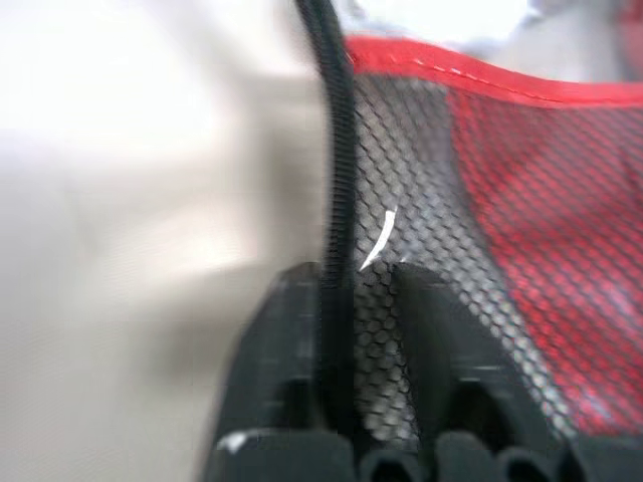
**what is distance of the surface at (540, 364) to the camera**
approx. 106 millimeters

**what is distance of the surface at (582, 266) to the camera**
approx. 118 millimeters

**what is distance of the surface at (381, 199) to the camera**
approx. 105 millimeters

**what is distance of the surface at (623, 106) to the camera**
approx. 140 millimeters

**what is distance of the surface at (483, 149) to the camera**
approx. 125 millimeters

